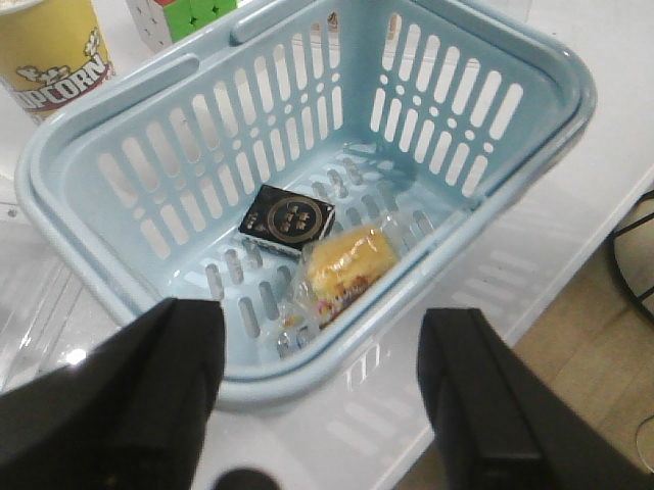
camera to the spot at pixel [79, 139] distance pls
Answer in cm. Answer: around 31.0 cm
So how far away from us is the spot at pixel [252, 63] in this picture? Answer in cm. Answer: around 37.3 cm
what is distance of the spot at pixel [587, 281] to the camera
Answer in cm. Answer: around 129.9 cm
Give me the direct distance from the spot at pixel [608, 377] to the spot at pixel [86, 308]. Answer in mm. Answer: around 1164 mm
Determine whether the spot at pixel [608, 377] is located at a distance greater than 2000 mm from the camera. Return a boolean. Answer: false
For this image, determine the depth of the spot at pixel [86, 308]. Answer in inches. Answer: around 17.1 in
